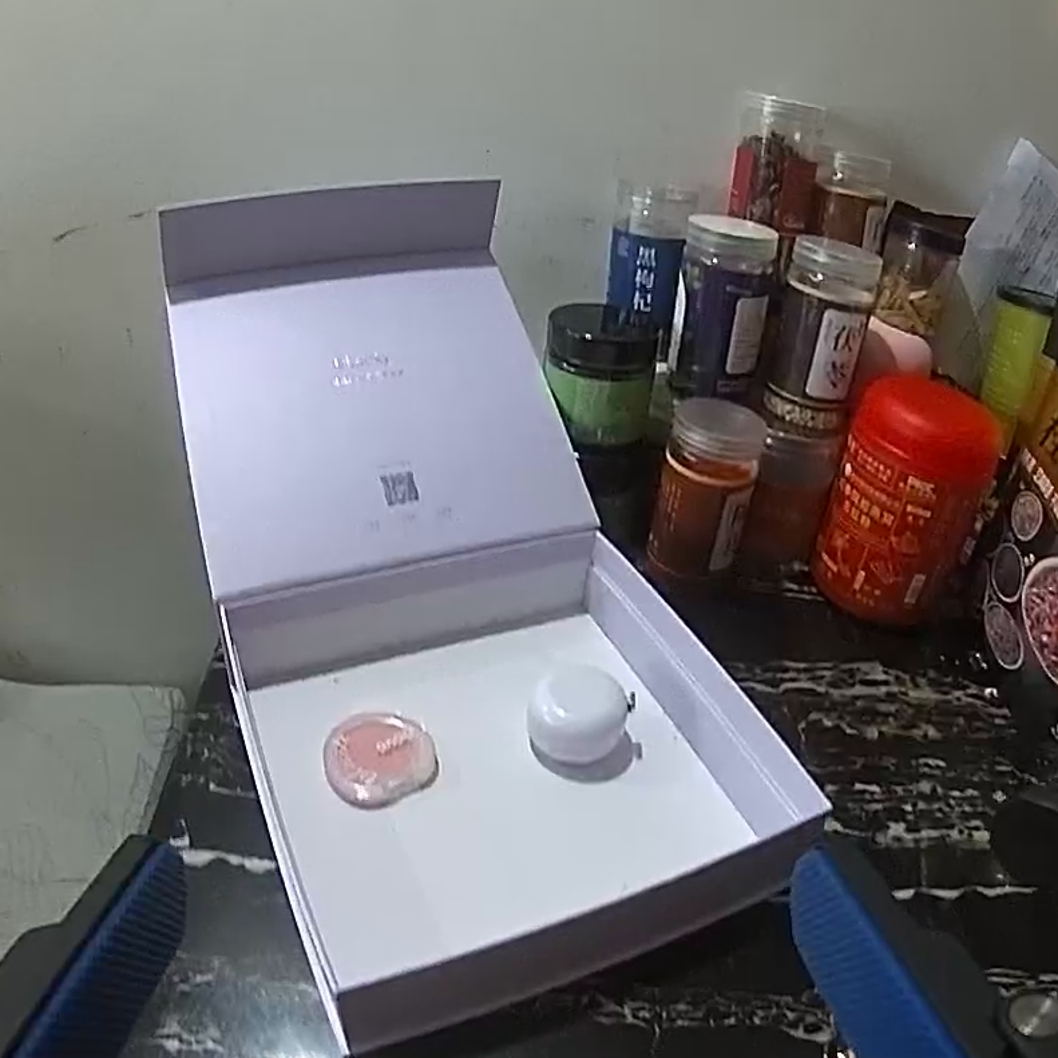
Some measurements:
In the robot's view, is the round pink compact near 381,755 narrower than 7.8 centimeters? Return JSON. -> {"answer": true}
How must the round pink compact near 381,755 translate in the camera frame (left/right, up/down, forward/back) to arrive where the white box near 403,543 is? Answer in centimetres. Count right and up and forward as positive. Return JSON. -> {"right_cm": 0.6, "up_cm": 10.9, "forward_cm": 4.5}
